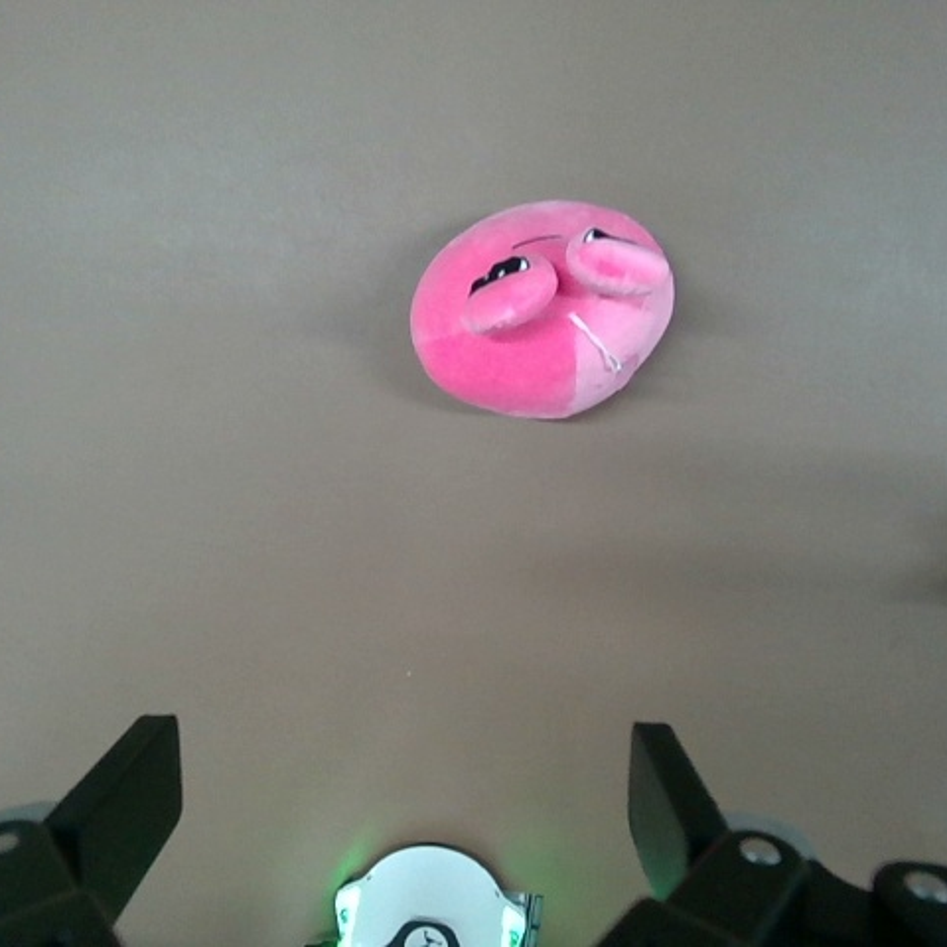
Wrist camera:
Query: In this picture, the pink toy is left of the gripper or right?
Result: right
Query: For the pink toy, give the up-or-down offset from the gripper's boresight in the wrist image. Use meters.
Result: up by 0.139
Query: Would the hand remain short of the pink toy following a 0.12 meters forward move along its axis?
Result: Yes
